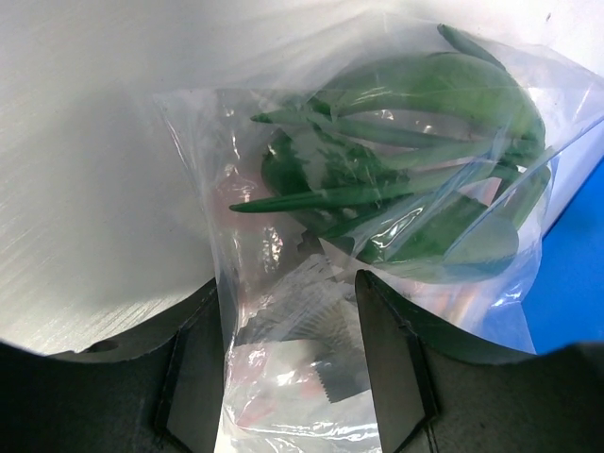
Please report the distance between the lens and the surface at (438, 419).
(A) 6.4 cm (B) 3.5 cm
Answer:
A
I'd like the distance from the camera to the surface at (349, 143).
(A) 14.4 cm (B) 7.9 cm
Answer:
A
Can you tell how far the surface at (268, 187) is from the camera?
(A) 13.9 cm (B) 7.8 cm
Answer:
A
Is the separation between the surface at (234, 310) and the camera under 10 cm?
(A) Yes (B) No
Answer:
B
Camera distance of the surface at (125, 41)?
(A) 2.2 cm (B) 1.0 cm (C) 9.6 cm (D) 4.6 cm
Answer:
C
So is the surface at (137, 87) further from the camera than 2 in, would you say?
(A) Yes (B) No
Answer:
A
